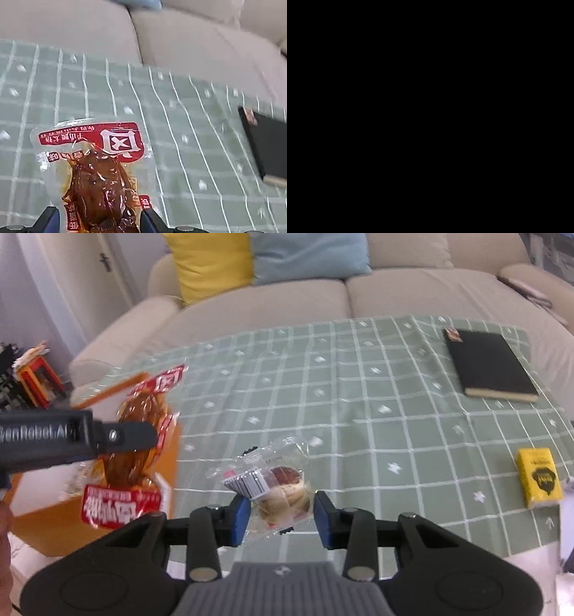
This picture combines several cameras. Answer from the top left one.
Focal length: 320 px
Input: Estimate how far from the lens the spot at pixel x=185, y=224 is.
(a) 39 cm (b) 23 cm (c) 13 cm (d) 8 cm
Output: (a) 39 cm
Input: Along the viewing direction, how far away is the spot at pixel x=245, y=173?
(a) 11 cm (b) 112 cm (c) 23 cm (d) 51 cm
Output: (d) 51 cm
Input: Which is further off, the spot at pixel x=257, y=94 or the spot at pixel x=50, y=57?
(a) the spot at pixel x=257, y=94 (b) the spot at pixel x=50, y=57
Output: (a) the spot at pixel x=257, y=94
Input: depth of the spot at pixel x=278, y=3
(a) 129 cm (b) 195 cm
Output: (a) 129 cm
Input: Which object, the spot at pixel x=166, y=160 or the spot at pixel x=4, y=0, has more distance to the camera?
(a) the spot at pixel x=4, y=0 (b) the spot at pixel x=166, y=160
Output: (a) the spot at pixel x=4, y=0
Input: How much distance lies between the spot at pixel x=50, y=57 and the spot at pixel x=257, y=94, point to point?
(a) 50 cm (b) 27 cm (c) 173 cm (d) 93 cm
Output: (a) 50 cm
